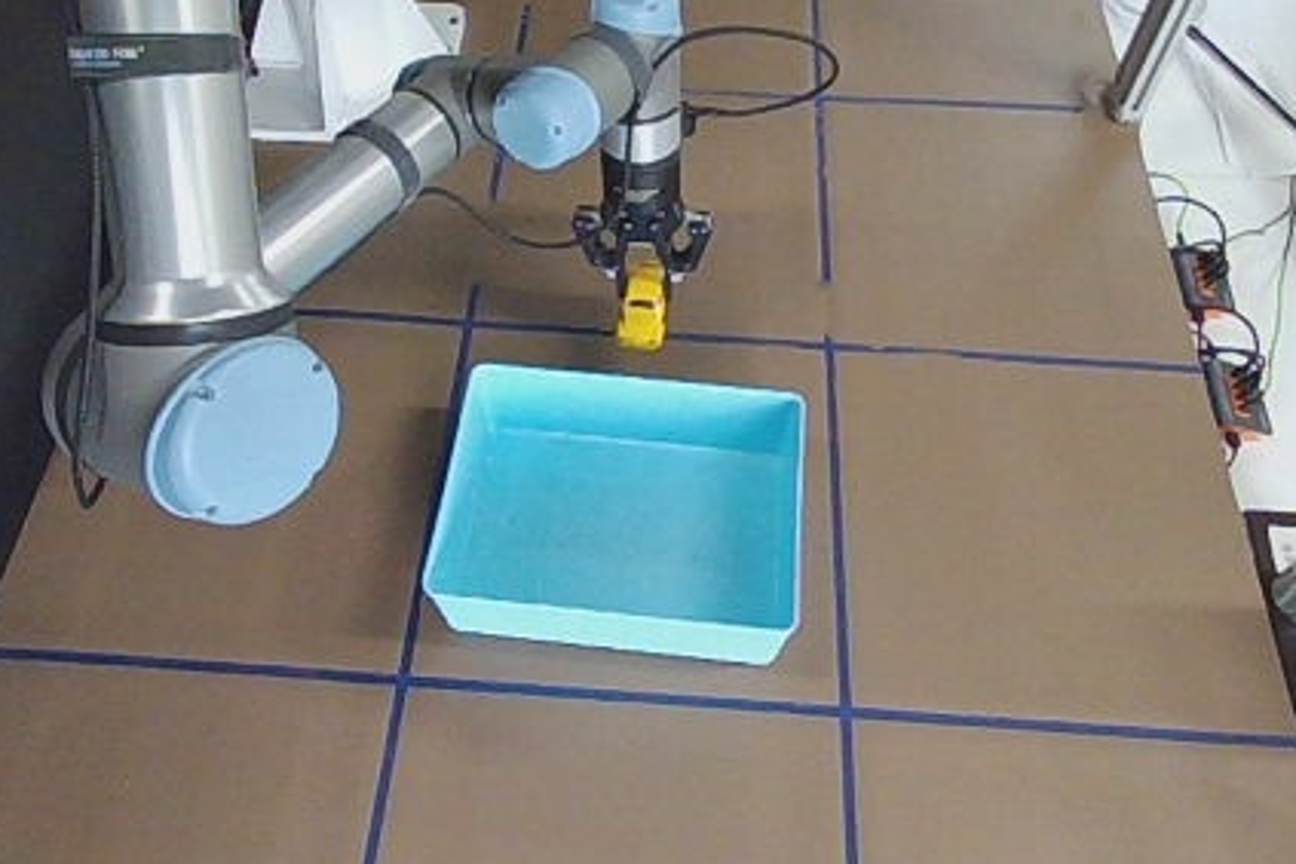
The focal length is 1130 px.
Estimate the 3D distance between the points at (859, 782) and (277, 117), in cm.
102.4
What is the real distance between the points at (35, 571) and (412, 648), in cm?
37.8
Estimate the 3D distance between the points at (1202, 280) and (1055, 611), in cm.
54.9
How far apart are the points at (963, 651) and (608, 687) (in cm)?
32.8
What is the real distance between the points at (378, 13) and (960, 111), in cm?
74.3
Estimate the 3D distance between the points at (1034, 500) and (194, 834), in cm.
83.1
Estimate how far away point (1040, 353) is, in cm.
123.1
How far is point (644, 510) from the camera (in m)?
1.113
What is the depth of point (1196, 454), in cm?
115.9
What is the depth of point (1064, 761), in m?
0.982
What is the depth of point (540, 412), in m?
1.159
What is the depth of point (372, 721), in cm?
100.4
